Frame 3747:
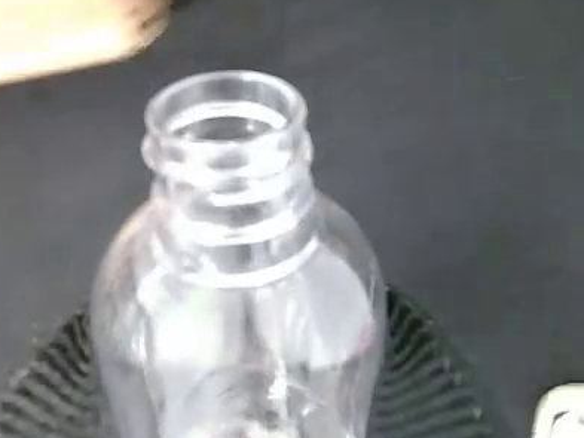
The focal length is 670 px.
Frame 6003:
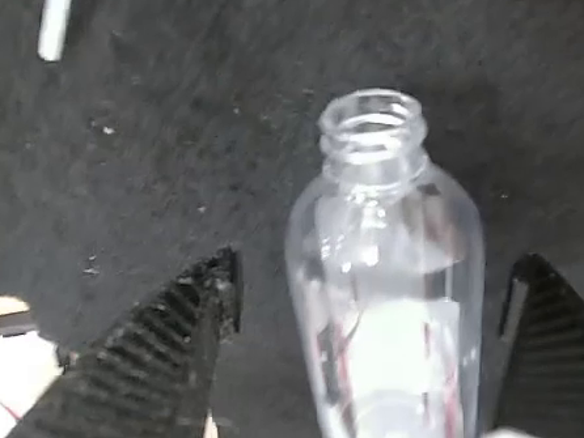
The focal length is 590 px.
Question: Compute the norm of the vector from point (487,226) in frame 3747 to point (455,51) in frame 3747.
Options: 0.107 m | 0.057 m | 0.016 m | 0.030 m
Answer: 0.057 m

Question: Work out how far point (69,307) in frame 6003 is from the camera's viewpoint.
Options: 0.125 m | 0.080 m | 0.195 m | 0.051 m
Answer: 0.195 m

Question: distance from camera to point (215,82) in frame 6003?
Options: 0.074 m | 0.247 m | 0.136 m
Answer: 0.136 m

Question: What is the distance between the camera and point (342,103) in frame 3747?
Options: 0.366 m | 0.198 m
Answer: 0.198 m

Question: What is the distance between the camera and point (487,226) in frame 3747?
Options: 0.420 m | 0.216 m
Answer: 0.216 m

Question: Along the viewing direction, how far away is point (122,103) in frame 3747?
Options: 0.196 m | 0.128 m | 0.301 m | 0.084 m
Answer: 0.196 m

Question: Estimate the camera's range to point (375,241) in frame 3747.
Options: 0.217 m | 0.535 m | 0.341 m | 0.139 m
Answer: 0.217 m

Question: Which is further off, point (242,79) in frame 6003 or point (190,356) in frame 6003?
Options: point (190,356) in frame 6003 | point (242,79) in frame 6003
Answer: point (242,79) in frame 6003

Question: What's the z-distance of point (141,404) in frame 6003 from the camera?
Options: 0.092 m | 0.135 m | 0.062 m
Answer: 0.092 m

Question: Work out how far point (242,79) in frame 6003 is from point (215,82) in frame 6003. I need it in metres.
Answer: 0.007 m

